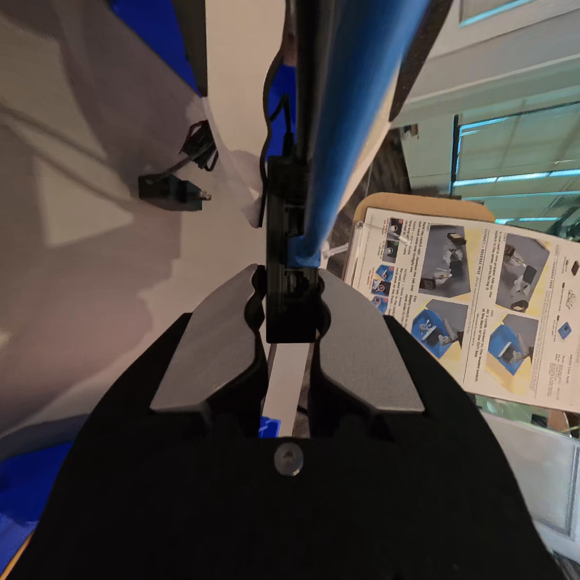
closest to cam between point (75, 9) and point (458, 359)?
point (75, 9)

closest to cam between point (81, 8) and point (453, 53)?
point (81, 8)

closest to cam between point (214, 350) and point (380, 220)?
point (214, 350)

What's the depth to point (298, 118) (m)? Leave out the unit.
0.079

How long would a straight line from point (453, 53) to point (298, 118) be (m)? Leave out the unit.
3.779

